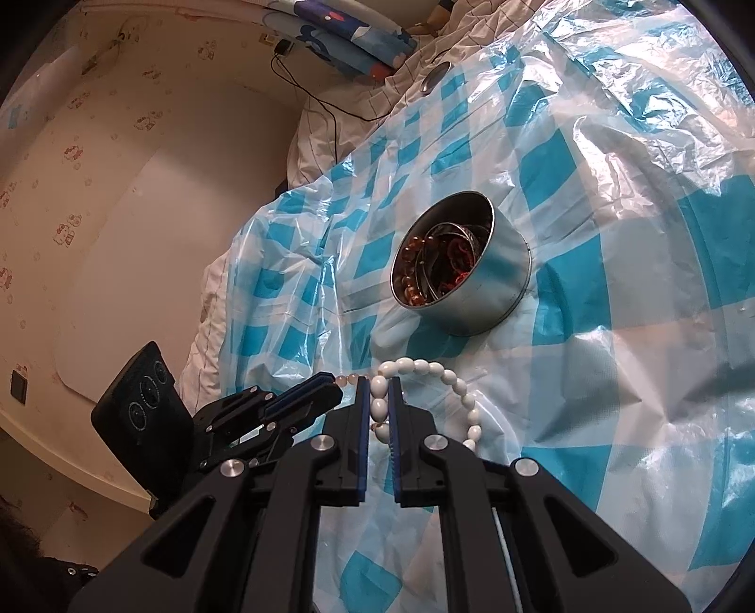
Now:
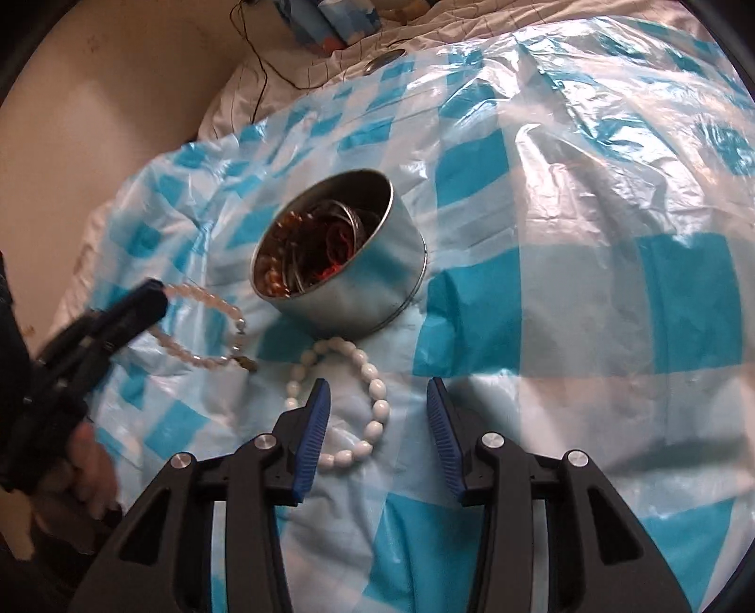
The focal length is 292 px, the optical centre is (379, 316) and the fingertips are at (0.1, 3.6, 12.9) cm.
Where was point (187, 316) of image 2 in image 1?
[328, 340]
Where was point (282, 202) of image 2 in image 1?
[396, 229]
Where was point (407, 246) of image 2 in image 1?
[513, 247]
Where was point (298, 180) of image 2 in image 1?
[405, 207]
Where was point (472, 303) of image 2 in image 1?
[570, 283]
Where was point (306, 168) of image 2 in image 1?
[409, 195]
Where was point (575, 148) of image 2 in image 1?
[619, 132]
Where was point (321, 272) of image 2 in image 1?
[451, 281]
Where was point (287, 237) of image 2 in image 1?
[415, 257]
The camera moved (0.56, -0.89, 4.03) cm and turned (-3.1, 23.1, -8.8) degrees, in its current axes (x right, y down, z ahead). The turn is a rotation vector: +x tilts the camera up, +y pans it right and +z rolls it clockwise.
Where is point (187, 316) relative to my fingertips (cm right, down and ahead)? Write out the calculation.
Match in image 1: (328, 340)
Lens distortion: too large to triangulate
Depth ≈ 26.3 cm
Right of the camera ≈ -20.5 cm
Down from the camera ≈ 0.0 cm
From the fingertips = (right, down, depth) - fingertips = (-20.5, 0.0, 26.3) - (0.1, 3.6, 12.9) = (-20.6, -3.6, 13.4) cm
Would closing now pinch that exact spot? no
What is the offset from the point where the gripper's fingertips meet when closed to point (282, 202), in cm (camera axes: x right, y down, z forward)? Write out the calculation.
Match in image 1: (396, 229)
Lens distortion: small
With the camera's turn undone = (396, 229) rotated by (3.1, -23.1, 8.8) degrees = (290, 201)
Disparity in x = 290 - 282 = 8 px, too small to triangulate
Depth ≈ 26.8 cm
Right of the camera ≈ -9.8 cm
Down from the camera ≈ -11.7 cm
From the fingertips = (right, down, depth) - fingertips = (-9.8, -11.7, 26.8) - (0.1, 3.6, 12.9) = (-9.9, -15.3, 13.9) cm
Would closing now pinch that exact spot? no
